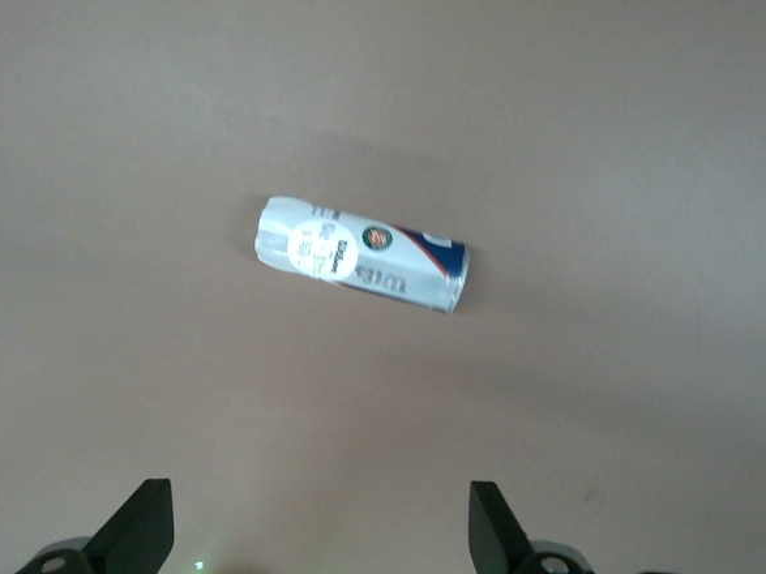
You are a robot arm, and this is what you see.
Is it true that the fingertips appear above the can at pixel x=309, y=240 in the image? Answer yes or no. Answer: No.
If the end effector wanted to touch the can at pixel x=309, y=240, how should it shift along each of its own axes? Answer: 1.2 in to the left / 4.2 in up / 12.5 in forward.
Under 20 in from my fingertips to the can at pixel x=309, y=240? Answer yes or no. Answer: Yes.
